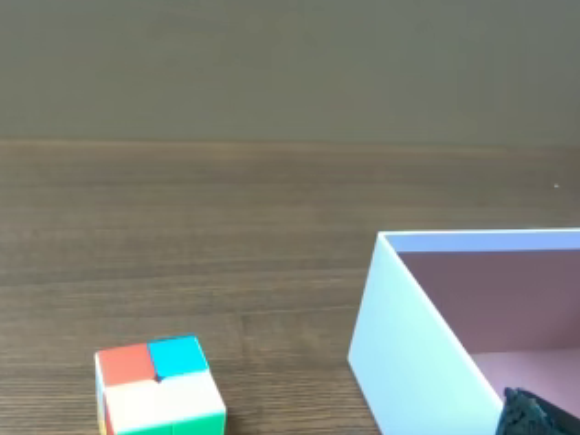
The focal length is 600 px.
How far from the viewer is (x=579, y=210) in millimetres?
596

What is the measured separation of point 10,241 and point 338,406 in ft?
0.87

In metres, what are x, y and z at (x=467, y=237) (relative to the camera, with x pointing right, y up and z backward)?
(0.094, -0.011, -0.337)

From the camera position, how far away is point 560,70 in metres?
0.68

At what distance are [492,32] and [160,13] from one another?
34.0 cm

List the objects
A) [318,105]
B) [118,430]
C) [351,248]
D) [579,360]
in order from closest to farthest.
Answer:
[118,430] → [579,360] → [351,248] → [318,105]

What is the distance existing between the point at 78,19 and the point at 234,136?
197 mm

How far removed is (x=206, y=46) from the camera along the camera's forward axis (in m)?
0.58

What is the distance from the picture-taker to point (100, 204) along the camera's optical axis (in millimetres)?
486

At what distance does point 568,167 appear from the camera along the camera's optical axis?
0.68m

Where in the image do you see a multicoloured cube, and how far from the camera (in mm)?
(160, 417), 247 mm

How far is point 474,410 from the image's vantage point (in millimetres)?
234

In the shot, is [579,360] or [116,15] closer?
[579,360]

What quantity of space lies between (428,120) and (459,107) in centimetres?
3.6

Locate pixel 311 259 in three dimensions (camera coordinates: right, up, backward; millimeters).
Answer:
(14, -32, -459)

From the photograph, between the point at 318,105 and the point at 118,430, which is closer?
the point at 118,430

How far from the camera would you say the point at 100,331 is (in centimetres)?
35.4

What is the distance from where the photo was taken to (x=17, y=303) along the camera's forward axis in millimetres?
364
